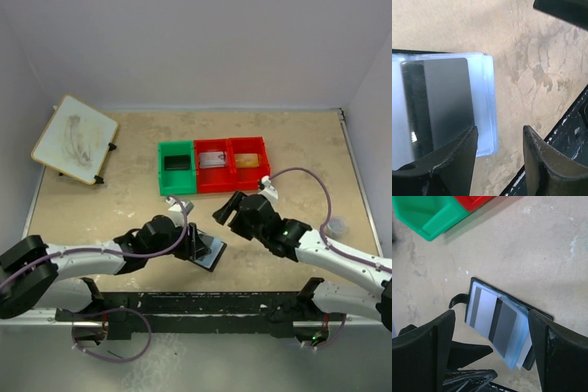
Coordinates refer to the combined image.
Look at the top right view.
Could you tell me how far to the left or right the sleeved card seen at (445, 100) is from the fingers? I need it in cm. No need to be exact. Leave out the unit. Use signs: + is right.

-5

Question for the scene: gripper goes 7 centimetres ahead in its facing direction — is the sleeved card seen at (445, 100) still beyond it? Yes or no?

no

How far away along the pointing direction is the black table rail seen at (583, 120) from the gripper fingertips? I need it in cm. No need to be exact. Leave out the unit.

12

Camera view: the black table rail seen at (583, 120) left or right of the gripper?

right

